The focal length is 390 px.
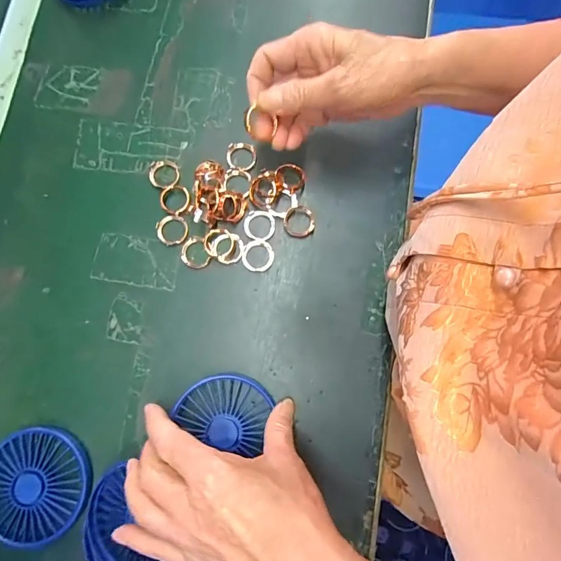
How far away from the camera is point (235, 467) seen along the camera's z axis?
246mm

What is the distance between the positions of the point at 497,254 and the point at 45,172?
0.389 m

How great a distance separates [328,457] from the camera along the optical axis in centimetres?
32.2

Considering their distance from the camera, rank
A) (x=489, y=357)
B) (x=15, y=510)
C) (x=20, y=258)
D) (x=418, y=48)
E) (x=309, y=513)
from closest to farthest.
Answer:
(x=489, y=357) → (x=309, y=513) → (x=418, y=48) → (x=15, y=510) → (x=20, y=258)

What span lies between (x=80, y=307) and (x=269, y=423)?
19.6 centimetres

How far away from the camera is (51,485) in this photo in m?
0.316

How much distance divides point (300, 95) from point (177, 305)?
0.201 metres

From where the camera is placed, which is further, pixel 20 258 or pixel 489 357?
pixel 20 258

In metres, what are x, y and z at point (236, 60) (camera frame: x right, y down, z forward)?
(-0.044, -0.219, 0.379)

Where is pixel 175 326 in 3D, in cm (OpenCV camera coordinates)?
(-9.3, 4.0, 34.5)

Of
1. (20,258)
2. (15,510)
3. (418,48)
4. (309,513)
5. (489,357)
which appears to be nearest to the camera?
(489,357)

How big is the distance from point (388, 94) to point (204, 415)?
0.918ft

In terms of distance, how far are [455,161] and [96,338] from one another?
0.454 m

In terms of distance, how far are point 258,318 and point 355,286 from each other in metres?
0.091

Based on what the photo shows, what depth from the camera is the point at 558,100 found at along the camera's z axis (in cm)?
19.6

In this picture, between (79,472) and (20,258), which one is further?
(20,258)

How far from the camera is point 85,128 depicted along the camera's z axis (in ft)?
1.221

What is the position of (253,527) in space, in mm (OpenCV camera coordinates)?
(-15, 139, 224)

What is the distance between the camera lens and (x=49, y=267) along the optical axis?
35.6 cm

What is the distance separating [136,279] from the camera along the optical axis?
352 mm

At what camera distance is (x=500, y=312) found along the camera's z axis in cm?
20.6

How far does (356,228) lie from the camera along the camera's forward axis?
1.156ft

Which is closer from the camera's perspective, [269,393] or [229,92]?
[269,393]
